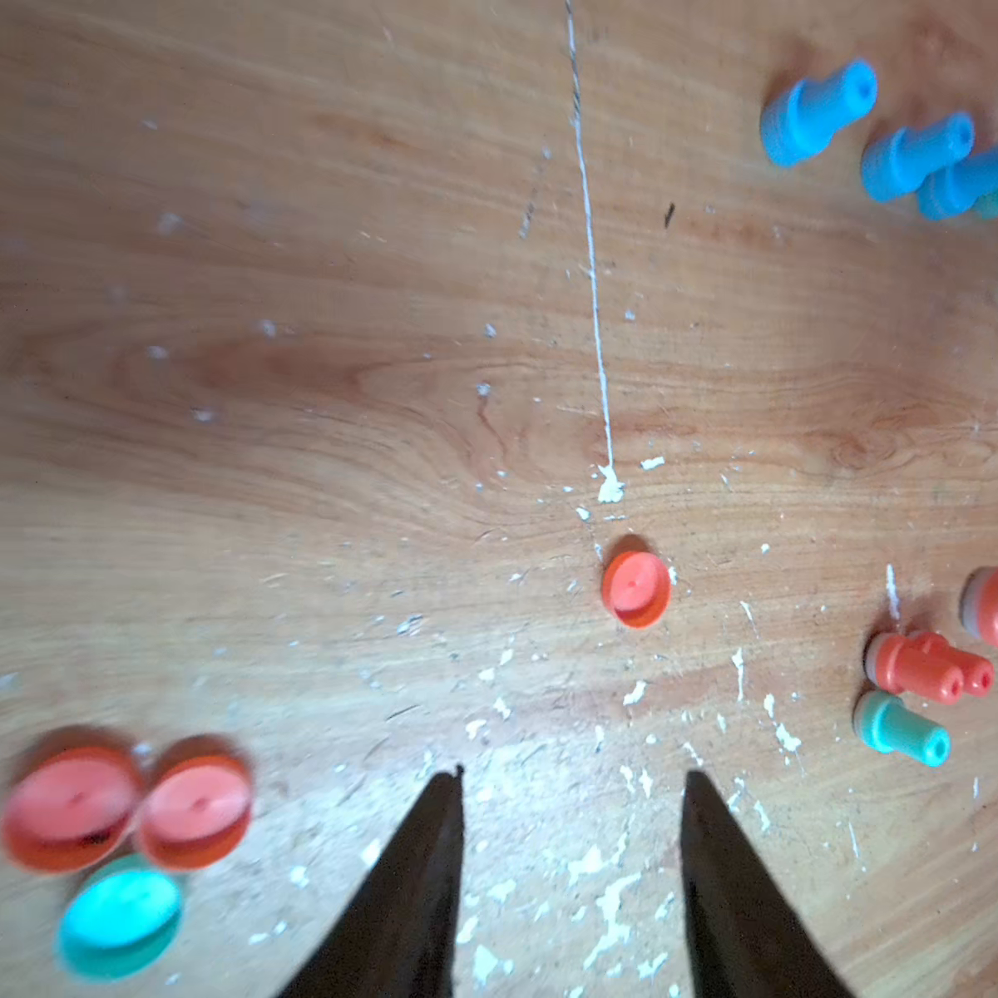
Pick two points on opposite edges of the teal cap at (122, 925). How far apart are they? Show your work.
Physical size ≈ 2.6 cm
Edge pixels: (79, 893), (162, 955)
Size in the image = √((162 - 79)² + (955 - 893)²) = 104 px
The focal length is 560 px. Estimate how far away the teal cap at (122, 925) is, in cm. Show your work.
Depth = focal length · physical size / size in the image = 560 · 2.6 / 104 = 14.0 cm
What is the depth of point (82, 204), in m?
0.139
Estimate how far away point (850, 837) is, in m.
0.283
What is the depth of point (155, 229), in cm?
14.6
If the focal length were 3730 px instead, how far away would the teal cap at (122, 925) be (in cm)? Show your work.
Depth = focal length · physical size / size in the image = 3730 · 2.6 / 104 = 93.2 cm
